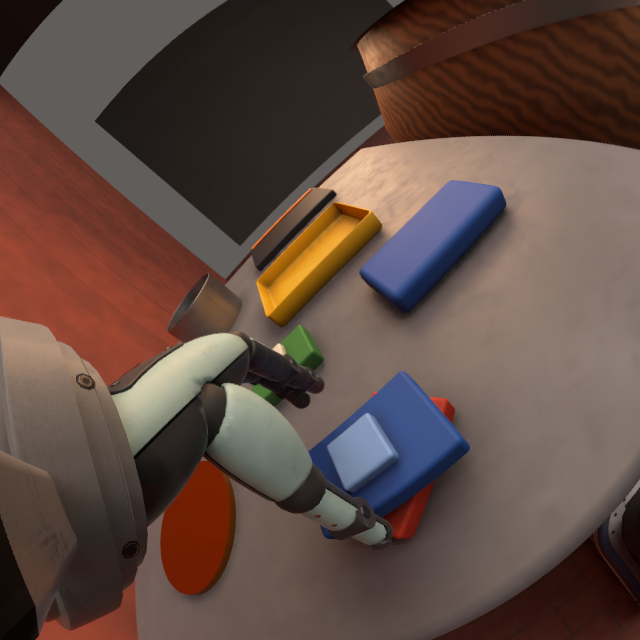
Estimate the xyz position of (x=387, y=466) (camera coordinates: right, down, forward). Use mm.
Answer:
(33, 72, 128)

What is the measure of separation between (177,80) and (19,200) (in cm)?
525.5

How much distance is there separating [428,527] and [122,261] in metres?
1.478

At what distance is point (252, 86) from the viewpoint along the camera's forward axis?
4.232 m

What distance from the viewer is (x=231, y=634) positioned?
14.3cm

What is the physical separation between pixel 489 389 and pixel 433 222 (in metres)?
0.169

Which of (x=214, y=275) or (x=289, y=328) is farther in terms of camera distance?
(x=214, y=275)

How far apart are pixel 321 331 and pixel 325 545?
0.223 meters

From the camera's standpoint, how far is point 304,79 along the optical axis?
4411 millimetres

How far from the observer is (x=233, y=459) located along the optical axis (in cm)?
6.9

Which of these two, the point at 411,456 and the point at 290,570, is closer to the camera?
the point at 411,456

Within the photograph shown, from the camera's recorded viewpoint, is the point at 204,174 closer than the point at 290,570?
No

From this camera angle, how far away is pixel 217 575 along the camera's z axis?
0.196m

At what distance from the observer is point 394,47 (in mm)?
479

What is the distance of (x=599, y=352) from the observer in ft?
0.384

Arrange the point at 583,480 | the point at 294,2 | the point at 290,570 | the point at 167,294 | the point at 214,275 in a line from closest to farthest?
the point at 583,480
the point at 290,570
the point at 167,294
the point at 214,275
the point at 294,2

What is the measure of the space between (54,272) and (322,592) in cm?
111.5

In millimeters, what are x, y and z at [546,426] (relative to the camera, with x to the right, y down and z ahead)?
(128, 60, 122)

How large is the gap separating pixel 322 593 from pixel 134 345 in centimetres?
95.2

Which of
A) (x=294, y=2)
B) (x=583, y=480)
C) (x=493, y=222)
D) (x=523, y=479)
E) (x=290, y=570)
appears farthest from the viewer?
(x=294, y=2)

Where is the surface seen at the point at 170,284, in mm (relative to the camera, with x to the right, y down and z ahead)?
(-800, -190, 1416)

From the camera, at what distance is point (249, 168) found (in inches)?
197.31

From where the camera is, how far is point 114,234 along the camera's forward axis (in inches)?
49.04
